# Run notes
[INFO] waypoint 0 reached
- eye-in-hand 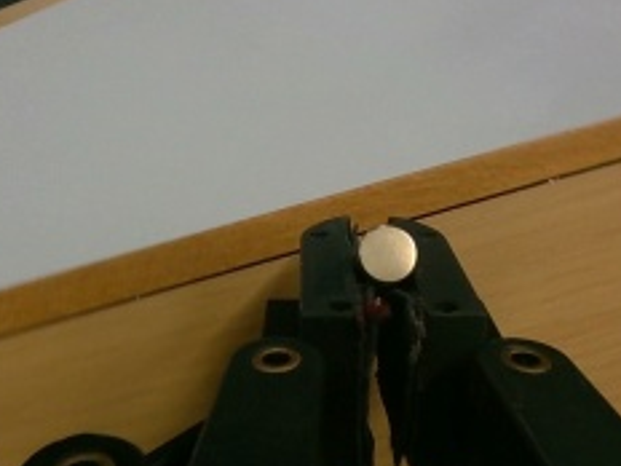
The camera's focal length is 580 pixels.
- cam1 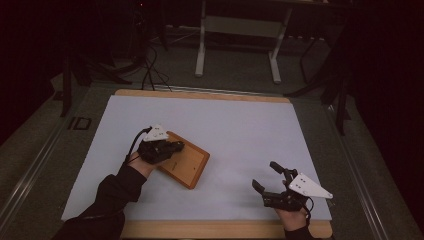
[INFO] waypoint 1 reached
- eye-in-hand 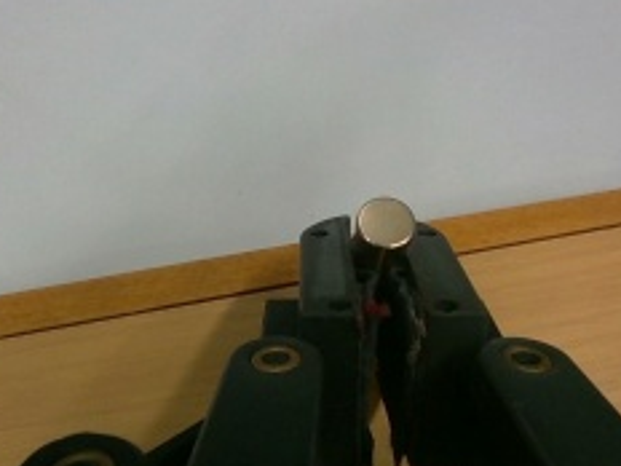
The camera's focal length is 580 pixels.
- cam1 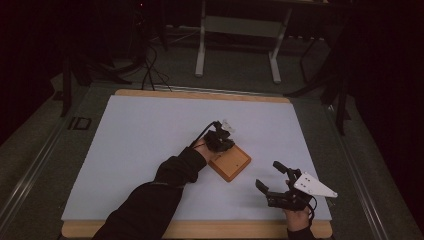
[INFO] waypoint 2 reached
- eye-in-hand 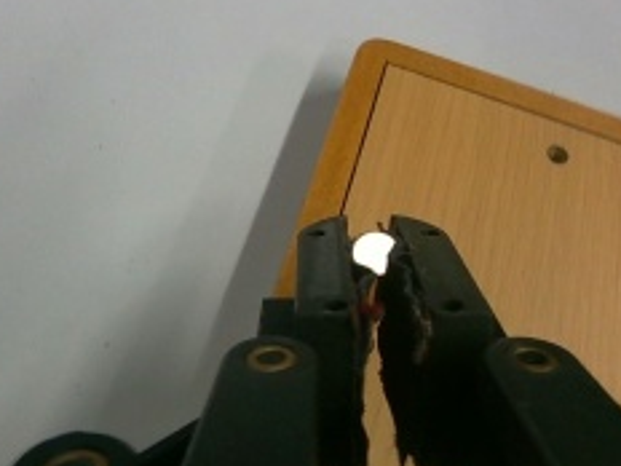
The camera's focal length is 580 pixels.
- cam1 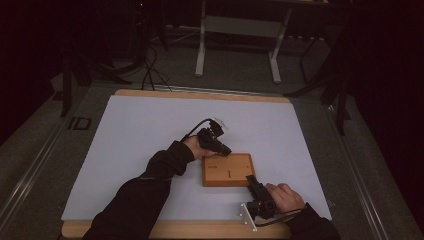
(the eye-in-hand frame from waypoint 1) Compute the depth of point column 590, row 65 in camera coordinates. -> It's roughly 181 millimetres from the lens.
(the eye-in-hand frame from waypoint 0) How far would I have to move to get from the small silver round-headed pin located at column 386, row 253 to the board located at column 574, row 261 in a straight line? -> Approximately 43 millimetres.
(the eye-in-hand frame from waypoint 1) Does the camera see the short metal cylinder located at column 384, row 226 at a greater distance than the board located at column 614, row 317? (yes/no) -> No
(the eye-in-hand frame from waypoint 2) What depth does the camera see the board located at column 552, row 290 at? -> It's 144 millimetres away.
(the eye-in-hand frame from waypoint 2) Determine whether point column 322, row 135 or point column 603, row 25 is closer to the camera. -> Should be point column 322, row 135.
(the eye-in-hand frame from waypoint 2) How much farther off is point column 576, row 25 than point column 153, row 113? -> Point column 576, row 25 is 72 millimetres farther back.
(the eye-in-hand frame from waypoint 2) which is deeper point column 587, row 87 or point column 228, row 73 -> Farther: point column 587, row 87
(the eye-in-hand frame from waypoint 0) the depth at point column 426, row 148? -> Close to 301 millimetres.
